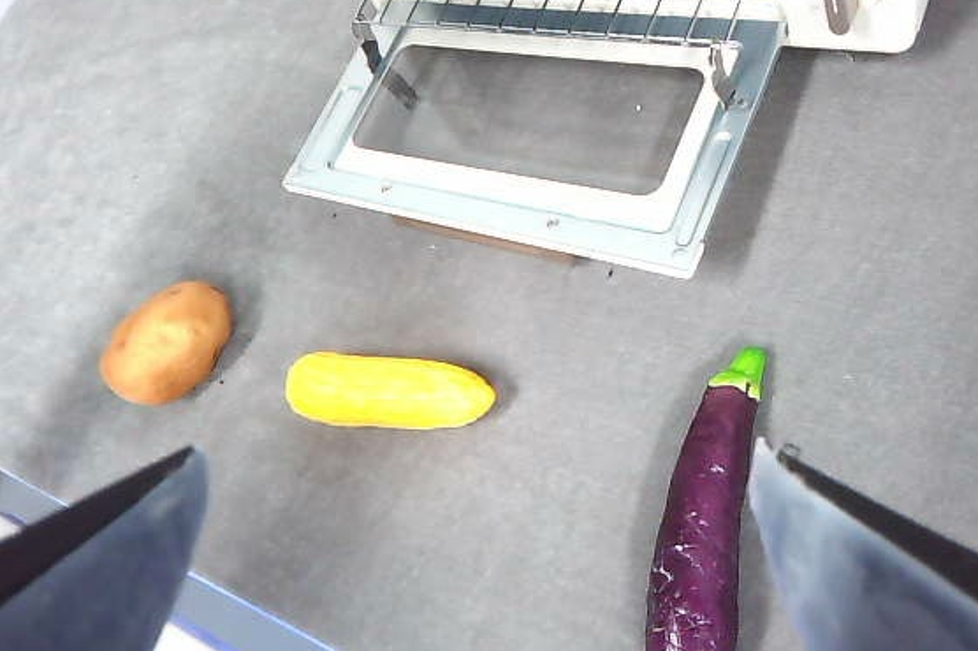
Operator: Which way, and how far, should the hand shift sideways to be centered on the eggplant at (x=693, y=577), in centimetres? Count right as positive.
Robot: +8.9
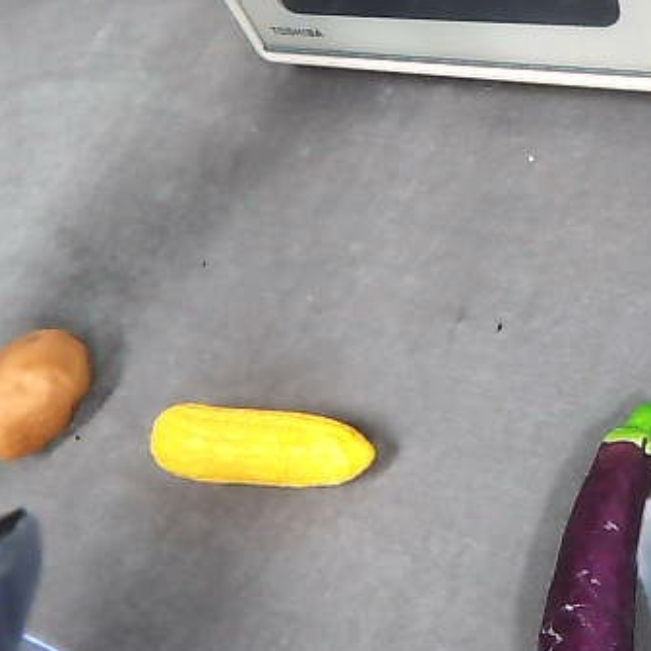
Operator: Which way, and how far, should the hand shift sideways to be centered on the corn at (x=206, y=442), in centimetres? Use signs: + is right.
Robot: -8.0
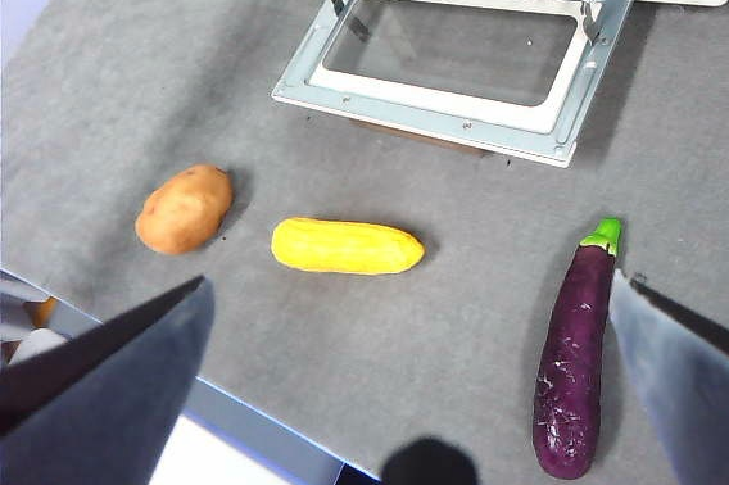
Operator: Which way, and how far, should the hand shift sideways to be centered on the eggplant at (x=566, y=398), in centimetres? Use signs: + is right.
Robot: +8.7
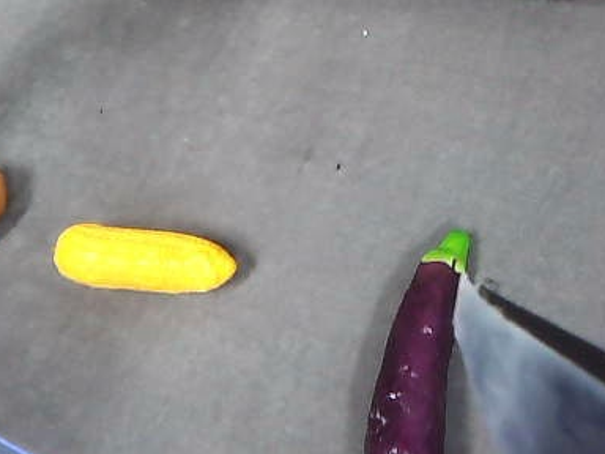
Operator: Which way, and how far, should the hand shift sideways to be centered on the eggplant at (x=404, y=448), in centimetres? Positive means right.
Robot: +9.1
